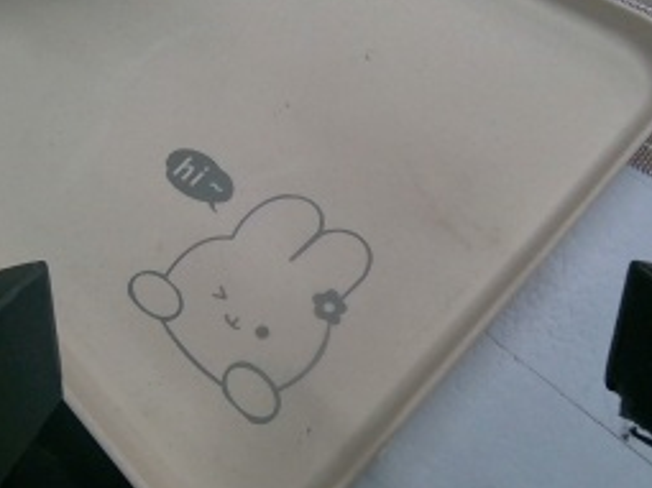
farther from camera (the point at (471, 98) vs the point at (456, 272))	The point at (471, 98)
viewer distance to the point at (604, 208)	0.213 metres
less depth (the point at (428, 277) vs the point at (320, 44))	The point at (428, 277)
